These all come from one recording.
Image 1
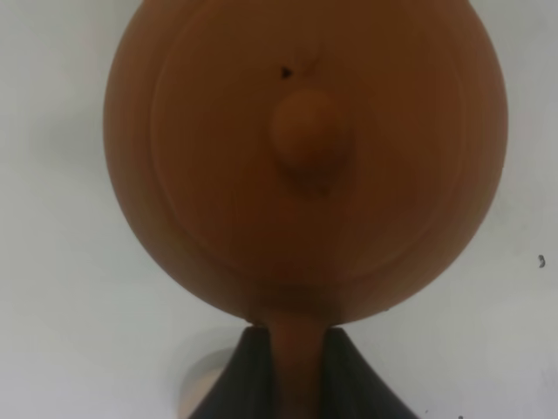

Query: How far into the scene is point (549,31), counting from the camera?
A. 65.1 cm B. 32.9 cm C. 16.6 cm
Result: C.
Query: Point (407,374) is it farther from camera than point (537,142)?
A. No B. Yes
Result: B.
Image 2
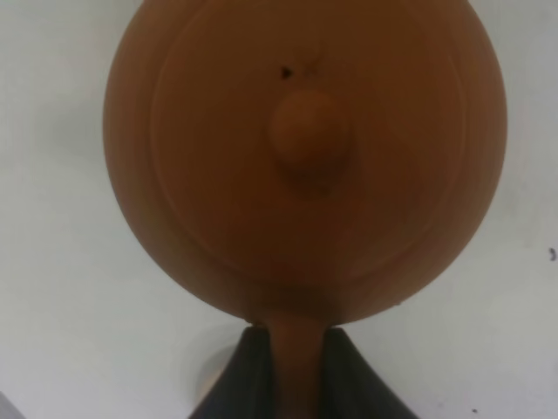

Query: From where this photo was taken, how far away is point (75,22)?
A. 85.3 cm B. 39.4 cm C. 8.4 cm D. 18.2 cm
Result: D.
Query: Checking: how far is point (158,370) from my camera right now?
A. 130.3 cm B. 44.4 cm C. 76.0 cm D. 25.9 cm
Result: D.
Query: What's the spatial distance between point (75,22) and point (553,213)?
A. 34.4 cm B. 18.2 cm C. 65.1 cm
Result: B.
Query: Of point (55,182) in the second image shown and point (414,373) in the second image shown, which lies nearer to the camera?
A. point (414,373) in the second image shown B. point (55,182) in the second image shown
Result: B.
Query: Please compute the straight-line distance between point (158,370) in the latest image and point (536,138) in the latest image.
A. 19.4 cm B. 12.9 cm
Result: A.
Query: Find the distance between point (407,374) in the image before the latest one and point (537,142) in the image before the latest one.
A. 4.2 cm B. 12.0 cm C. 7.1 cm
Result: B.
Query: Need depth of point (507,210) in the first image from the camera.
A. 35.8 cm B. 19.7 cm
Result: B.
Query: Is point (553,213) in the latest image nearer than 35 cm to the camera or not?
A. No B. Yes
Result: B.
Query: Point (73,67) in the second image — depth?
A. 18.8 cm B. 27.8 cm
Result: A.
